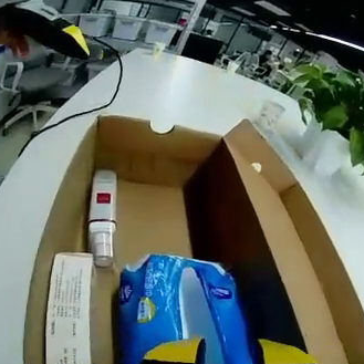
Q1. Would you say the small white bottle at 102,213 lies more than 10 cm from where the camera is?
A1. Yes

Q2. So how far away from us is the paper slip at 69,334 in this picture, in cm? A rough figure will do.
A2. 10 cm

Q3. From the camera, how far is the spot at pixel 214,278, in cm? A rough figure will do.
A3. 16 cm

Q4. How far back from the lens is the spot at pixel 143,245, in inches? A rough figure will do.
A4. 9 in

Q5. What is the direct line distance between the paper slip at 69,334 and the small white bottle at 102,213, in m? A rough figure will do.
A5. 0.13 m

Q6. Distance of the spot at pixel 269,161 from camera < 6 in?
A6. No

